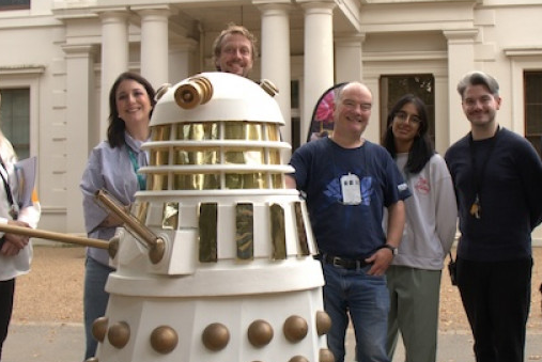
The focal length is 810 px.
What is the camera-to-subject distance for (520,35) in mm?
17095

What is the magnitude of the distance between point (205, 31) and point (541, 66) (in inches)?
293

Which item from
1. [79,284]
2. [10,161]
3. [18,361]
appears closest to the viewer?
[10,161]

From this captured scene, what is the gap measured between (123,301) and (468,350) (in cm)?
436

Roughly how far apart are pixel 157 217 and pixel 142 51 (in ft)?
41.2

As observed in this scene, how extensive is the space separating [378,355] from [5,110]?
1728 cm

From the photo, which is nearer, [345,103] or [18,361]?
[345,103]

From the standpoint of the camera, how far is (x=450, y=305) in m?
9.63

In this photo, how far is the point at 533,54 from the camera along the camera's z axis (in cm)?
1693

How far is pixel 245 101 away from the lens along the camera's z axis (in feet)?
10.6

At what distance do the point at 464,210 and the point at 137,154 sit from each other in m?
1.95

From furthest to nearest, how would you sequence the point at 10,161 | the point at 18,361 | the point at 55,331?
the point at 55,331 → the point at 18,361 → the point at 10,161

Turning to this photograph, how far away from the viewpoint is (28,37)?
19.7 m

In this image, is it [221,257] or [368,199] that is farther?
[368,199]

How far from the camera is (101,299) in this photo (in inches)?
167

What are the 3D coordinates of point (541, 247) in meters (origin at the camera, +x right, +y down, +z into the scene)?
(5.64, 1.38, 16.39)

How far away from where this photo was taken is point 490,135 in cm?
477

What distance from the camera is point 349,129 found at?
170 inches

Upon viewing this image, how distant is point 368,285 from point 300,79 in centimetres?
1451

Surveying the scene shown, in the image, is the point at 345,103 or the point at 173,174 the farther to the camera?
the point at 345,103

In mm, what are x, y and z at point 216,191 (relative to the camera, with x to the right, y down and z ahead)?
(-204, 41, 3105)

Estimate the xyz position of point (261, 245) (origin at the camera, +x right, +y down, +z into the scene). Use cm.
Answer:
(-3, 25, 310)

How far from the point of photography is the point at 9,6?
20.2m
